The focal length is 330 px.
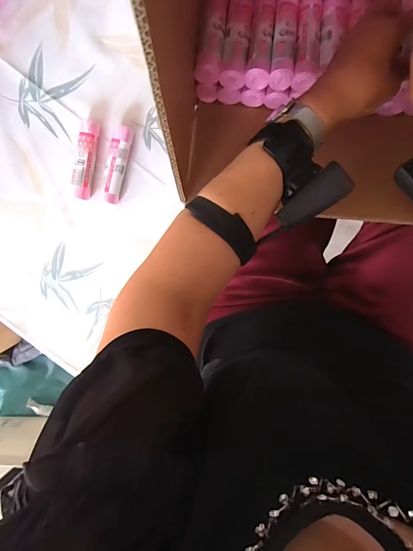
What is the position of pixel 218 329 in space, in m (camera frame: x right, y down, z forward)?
(0.017, 0.074, 0.455)

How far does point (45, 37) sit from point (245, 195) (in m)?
0.47

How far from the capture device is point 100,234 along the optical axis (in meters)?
0.54

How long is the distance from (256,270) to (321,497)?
0.34 meters

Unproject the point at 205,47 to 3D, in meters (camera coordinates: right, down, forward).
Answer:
(-0.002, -0.262, 0.378)

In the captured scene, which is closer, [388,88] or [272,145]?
[272,145]

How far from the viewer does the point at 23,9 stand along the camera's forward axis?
497 mm

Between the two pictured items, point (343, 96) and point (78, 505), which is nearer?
point (78, 505)

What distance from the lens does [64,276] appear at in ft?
1.81

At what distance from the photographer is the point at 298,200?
302 millimetres

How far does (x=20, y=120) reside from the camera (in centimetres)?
51.8

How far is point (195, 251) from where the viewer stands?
0.27 meters

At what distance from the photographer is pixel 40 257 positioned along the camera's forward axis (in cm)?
54.8

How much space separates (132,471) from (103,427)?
0.088ft

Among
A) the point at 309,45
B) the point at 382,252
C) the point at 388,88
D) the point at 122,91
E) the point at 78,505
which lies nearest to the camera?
the point at 78,505

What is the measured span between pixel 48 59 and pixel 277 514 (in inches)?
25.07

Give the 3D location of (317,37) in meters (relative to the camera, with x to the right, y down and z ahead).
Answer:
(0.128, -0.275, 0.380)

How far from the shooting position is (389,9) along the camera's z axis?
32.3cm

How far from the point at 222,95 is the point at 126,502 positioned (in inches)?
16.81

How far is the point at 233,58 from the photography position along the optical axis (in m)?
0.38

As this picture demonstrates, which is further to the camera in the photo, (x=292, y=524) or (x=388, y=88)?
(x=388, y=88)

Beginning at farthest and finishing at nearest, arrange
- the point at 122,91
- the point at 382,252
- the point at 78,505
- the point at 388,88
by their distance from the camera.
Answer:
1. the point at 122,91
2. the point at 382,252
3. the point at 388,88
4. the point at 78,505

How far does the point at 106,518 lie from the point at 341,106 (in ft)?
1.09
